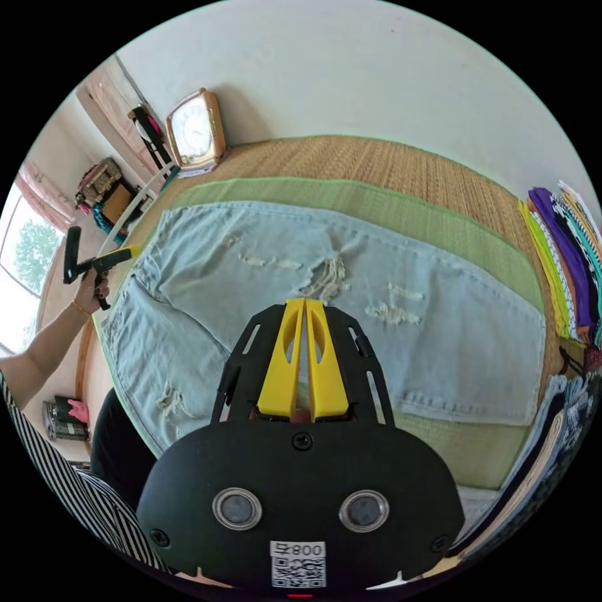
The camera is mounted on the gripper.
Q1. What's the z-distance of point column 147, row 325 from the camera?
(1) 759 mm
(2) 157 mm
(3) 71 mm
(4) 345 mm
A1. 4

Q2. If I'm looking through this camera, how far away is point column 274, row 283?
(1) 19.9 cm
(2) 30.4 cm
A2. 2

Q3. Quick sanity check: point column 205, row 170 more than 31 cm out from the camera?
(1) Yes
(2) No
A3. 1

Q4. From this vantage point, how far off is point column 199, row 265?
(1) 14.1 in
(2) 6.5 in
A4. 1

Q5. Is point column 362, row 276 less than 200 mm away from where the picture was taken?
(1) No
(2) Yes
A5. 1

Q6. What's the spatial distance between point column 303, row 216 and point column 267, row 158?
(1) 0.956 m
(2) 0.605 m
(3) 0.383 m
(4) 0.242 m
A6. 3

